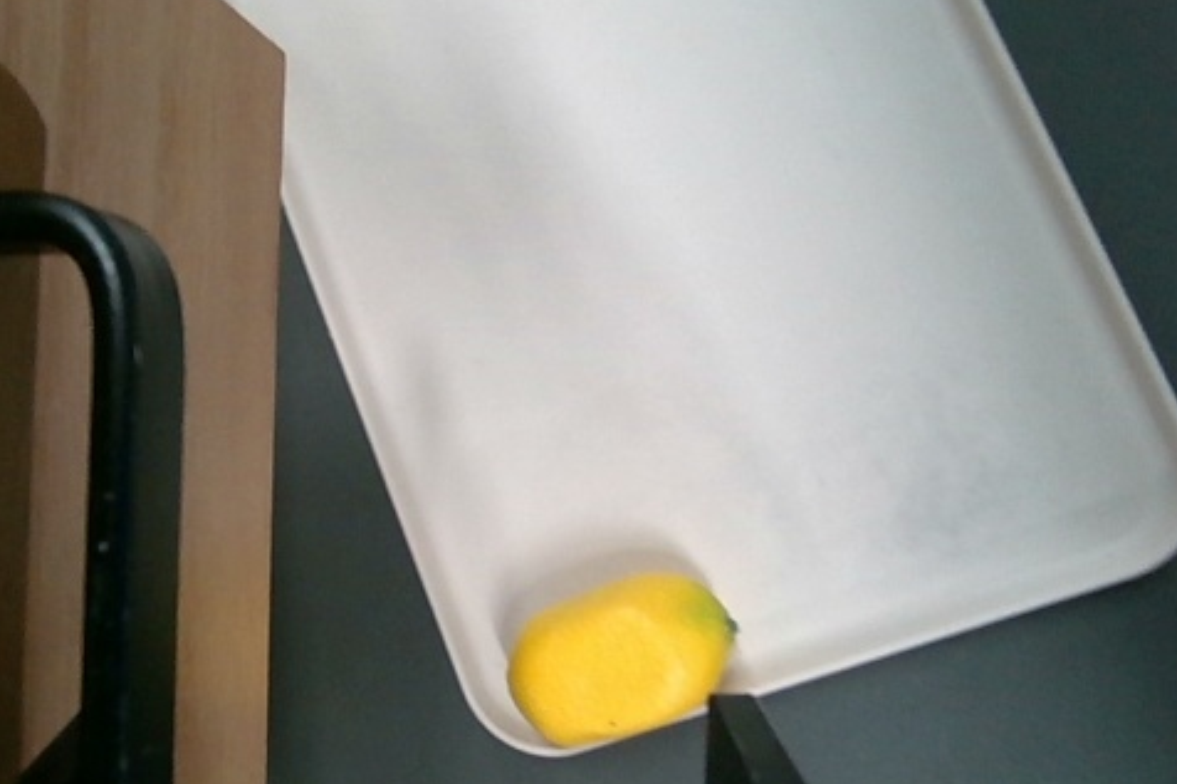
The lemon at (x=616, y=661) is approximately 5.0 cm in width.
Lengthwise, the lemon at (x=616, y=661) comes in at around 7.9 cm.
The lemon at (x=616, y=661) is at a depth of 32.0 cm.
